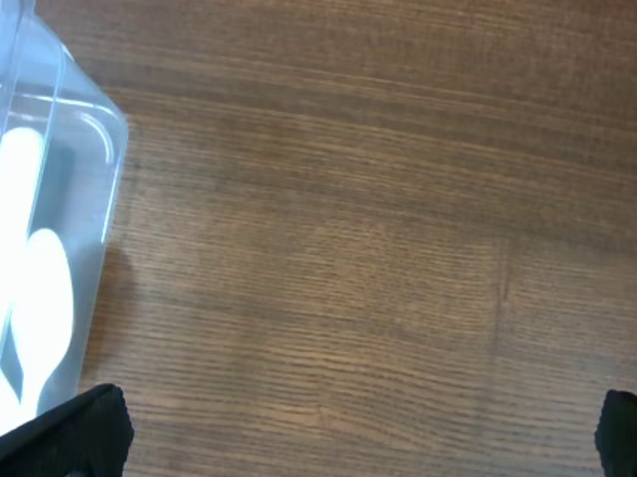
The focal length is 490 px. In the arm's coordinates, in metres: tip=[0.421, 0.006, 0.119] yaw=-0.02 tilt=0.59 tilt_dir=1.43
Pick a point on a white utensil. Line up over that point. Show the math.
White utensil: at (44, 300)
Going straight down, the gripper lands at: (340, 354)
Gap right in the image ~ -0.123 m
Gap up in the image ~ 0.023 m
Image right, in the arm's axes = (cos(yaw), sin(yaw)) = (cos(-0.02), sin(-0.02)) = (1.000, -0.020)
Image up, in the arm's axes = (-sin(yaw), cos(yaw)) = (0.020, 1.000)
Move = gap right * image right + gap up * image up = -0.123 * (1.000, -0.020) + 0.023 * (0.020, 1.000) = (-0.123, 0.025) m
New position = tip + move = (0.421, 0.006) + (-0.123, 0.025) = (0.298, 0.031) m
Length of the move = sqrt((-0.123)**2 + 0.025**2) = 0.126 m
Already lined up (within 0.02 m)? 0.126 >= 0.02, so no
